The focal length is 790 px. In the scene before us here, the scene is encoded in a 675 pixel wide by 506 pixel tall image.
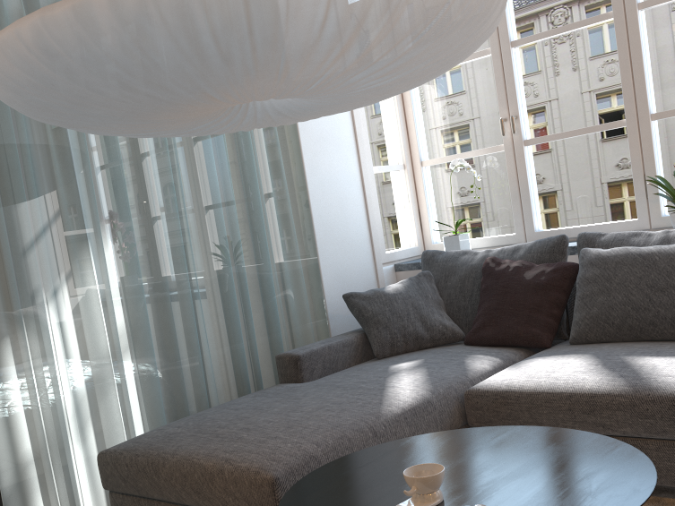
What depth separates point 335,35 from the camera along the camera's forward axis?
5.84ft

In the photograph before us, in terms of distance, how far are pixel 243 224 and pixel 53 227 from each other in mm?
972

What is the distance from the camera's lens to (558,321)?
3.45 m

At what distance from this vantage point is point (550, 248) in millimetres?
3667

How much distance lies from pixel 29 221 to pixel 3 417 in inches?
28.8

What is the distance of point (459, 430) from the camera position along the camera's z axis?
220cm

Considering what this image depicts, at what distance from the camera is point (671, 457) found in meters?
2.47

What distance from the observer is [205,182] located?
12.0ft

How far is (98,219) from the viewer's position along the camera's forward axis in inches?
127

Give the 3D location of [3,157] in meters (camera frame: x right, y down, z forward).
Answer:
(-1.23, -0.35, 2.95)

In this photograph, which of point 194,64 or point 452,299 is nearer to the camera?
point 194,64

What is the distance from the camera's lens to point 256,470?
2.34 metres

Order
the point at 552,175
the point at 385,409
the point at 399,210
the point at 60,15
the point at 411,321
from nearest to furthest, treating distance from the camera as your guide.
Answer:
the point at 60,15 < the point at 385,409 < the point at 411,321 < the point at 399,210 < the point at 552,175

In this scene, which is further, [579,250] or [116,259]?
[579,250]

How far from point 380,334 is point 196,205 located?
1.04m

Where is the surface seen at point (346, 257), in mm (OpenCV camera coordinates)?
(49, 26, 4328)

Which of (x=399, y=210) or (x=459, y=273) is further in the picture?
(x=399, y=210)

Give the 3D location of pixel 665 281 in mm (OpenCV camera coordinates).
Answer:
(1294, 114, 3119)

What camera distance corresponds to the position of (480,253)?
396cm

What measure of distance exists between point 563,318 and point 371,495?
206cm

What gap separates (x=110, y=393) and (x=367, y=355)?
1.24 meters

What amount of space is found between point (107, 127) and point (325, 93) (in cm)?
63

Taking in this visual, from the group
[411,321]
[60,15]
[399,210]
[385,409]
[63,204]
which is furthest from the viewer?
[399,210]
